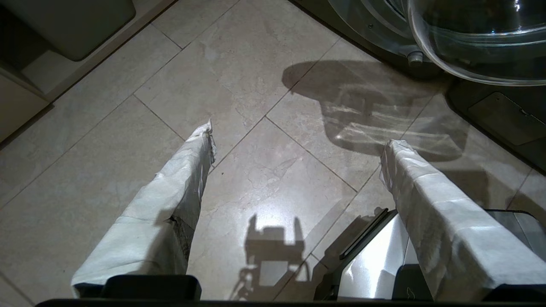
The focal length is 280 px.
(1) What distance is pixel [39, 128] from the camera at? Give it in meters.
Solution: 0.808 m.
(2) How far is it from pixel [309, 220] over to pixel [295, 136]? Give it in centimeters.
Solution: 24.2 cm.
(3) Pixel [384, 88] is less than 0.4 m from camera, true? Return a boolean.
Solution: False
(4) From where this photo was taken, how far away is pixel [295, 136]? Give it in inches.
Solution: 32.0 in.
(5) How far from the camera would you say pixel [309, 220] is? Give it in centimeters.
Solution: 75.1 cm.
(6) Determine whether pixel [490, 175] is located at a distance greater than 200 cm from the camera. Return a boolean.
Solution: False
